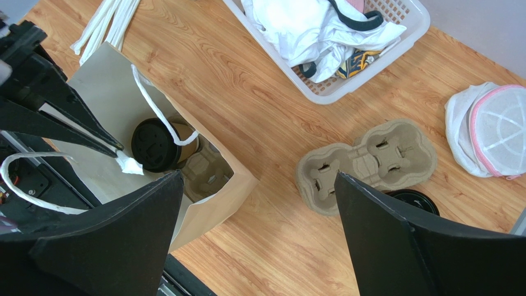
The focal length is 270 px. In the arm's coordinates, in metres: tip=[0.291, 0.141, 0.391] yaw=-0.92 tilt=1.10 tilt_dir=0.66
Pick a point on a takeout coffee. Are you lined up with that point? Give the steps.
Takeout coffee: at (154, 145)
Going straight down, the gripper lands at: (265, 198)
Offset right in the picture ≈ -0.173 m
Offset up in the picture ≈ 0.079 m
Picture right, in the arm's axes = (cos(yaw), sin(yaw)) = (cos(-0.92), sin(-0.92)) = (0.606, -0.796)
Picture up, in the arm's axes = (-sin(yaw), cos(yaw)) = (0.796, 0.606)
Move = offset right × picture right + offset up × picture up = -0.173 × (0.606, -0.796) + 0.079 × (0.796, 0.606) = (-0.042, 0.186) m
New position = tip + move = (0.291, 0.141) + (-0.042, 0.186) = (0.249, 0.327) m
Length of the move = √((-0.042)² + 0.186²) = 0.191 m
Lined up (within 0.02 m)? 0.191 ≥ 0.02, so no
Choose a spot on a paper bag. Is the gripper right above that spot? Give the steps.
Paper bag: at (93, 83)
Going straight down, the gripper lands at: (265, 198)
Offset right in the picture ≈ -0.202 m
Offset up in the picture ≈ 0.129 m
Picture right, in the arm's axes = (cos(yaw), sin(yaw)) = (cos(-0.92), sin(-0.92)) = (0.606, -0.796)
Picture up, in the arm's axes = (-sin(yaw), cos(yaw)) = (0.796, 0.606)
Move = offset right × picture right + offset up × picture up = -0.202 × (0.606, -0.796) + 0.129 × (0.796, 0.606) = (-0.020, 0.239) m
New position = tip + move = (0.291, 0.141) + (-0.020, 0.239) = (0.271, 0.380) m
Length of the move = √((-0.020)² + 0.239²) = 0.240 m
Lined up (within 0.02 m)? 0.240 ≥ 0.02, so no
